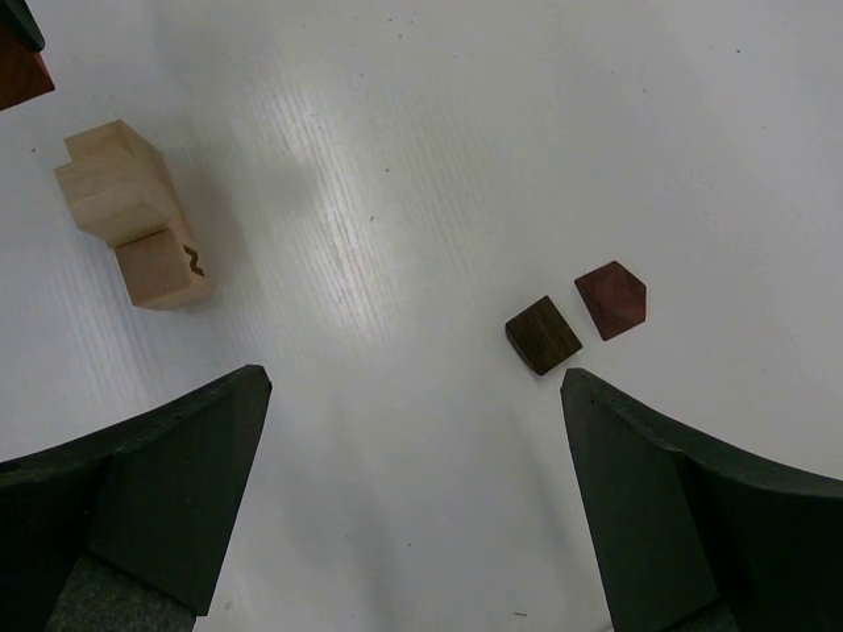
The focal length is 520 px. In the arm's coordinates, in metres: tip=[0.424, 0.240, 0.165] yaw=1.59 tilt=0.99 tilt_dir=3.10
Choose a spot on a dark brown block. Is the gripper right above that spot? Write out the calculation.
Dark brown block: at (540, 335)
Where the gripper would land: (399, 374)
Error right in the picture ≈ 0.077 m
Error up in the picture ≈ 0.023 m
Picture right, in the arm's axes = (cos(yaw), sin(yaw)) = (cos(1.59), sin(1.59)) = (-0.019, 1.000)
Picture up, in the arm's axes = (-sin(yaw), cos(yaw)) = (-1.000, -0.019)
Move = error right * picture right + error up * picture up = 0.077 * (-0.019, 1.000) + 0.023 * (-1.000, -0.019) = (-0.024, 0.077) m
Goal = tip + move = (0.424, 0.240) + (-0.024, 0.077) = (0.400, 0.317) m
Length of the move = sqrt((-0.024)^2 + 0.077^2) = 0.081 m
Lined up (within 0.02 m)? 0.081 >= 0.02, so no
